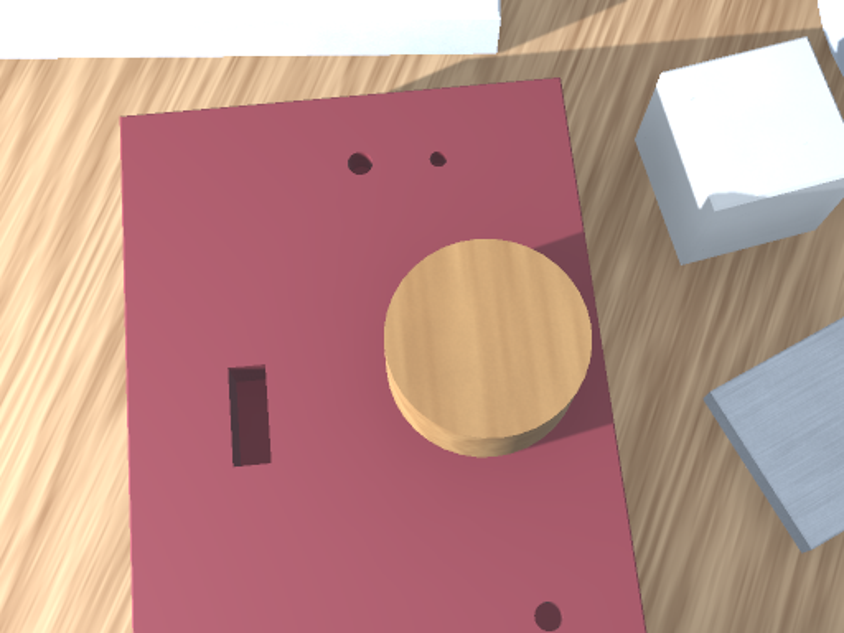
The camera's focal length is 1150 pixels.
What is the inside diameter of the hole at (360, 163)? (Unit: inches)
0.3 in

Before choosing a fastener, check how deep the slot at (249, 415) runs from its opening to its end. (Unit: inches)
0.6 in

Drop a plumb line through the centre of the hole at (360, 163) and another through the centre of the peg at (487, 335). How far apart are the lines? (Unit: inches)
2.6 in

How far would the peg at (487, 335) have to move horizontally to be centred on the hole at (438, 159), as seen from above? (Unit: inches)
2.4 in

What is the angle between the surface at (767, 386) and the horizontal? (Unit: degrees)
0 degrees

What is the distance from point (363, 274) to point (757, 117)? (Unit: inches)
4.9 in

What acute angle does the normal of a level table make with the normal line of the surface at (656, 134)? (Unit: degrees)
90 degrees

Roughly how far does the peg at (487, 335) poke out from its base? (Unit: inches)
1.0 in

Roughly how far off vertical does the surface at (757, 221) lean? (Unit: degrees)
0 degrees

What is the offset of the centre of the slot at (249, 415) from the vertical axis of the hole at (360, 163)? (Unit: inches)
3.0 in

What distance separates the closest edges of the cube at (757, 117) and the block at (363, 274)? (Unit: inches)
1.2 in

